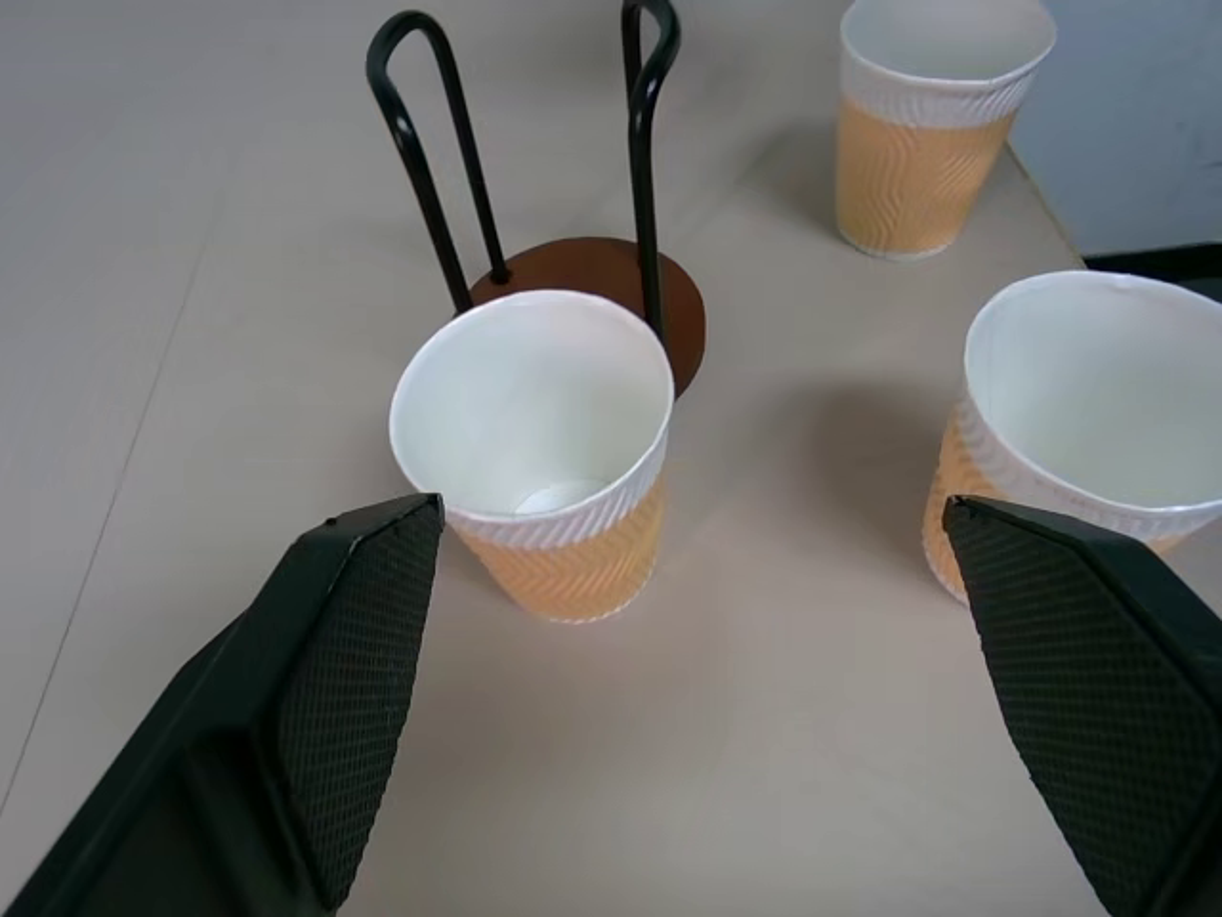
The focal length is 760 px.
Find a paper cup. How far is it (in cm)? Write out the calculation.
Location: (531, 409)
Opposite edges: (455, 319), (656, 550)
Apparent size = √((656 - 455)² + (550 - 319)²) = 306 px
Actual size ≈ 8.9 cm
Distance from the camera = focal length · actual size / apparent size = 760 · 8.9 / 306 = 22.1 cm
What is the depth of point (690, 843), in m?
0.210
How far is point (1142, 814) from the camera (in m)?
0.065
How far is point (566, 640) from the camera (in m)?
0.244
